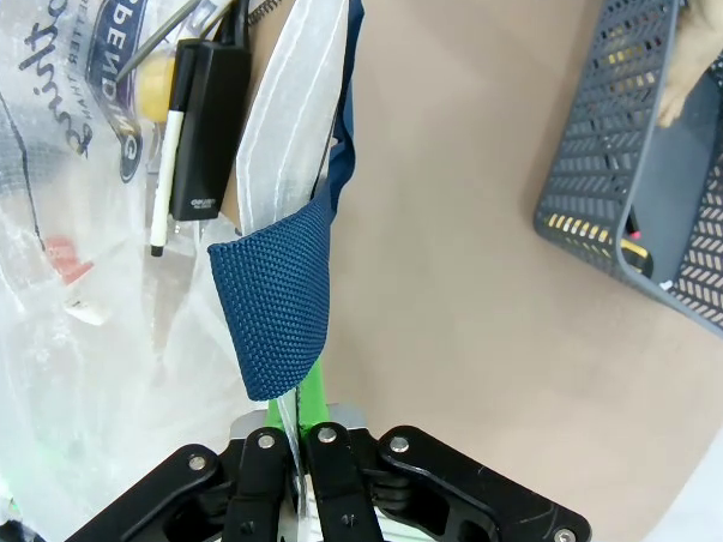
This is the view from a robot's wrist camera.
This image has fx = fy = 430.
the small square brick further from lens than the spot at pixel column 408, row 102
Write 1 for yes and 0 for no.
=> The camera can't see the small square brick from here.
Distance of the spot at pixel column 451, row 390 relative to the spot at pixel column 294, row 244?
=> That's roughly 13 inches.
